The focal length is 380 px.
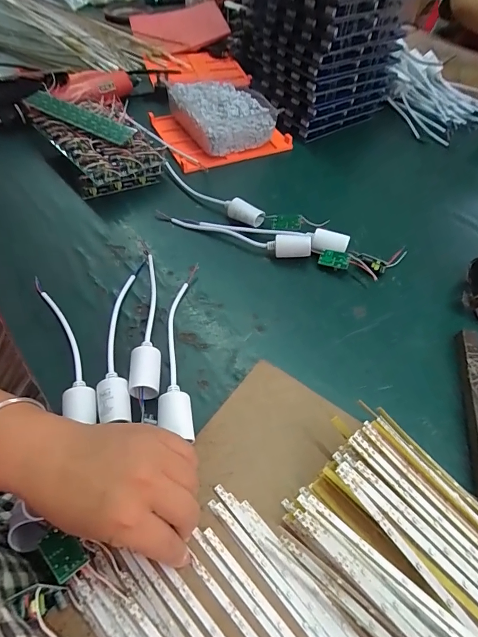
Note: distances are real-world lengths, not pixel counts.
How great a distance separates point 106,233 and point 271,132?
31.0 cm

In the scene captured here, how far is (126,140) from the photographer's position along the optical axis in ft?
1.70

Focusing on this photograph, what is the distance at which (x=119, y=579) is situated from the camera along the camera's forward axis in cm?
26.4

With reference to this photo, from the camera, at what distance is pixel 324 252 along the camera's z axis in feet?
1.49

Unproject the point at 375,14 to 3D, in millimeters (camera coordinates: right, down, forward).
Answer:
(196, -437, 541)

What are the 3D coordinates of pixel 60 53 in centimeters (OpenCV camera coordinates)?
(-39.0, -57.8, 82.1)

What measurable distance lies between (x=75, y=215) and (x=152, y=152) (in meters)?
0.14

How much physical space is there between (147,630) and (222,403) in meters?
0.17

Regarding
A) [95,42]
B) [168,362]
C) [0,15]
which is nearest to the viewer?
[168,362]

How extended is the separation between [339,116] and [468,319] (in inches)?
16.31

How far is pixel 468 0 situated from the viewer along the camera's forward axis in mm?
801

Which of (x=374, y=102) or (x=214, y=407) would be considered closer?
(x=214, y=407)

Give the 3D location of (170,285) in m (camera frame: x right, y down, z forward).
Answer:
(-0.079, -0.038, 0.434)

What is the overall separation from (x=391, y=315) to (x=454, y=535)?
0.738 feet

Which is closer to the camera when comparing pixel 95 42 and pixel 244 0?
pixel 244 0

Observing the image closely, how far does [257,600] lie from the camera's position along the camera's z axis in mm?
261

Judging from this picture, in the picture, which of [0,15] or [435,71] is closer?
[435,71]

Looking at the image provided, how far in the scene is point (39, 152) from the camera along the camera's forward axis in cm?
57.4

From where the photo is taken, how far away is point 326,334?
0.41 meters

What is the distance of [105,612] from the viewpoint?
0.25 meters

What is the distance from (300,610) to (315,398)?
0.522 feet

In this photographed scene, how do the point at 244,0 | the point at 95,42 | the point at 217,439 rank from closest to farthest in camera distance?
the point at 217,439, the point at 244,0, the point at 95,42

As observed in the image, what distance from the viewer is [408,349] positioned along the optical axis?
0.39 m
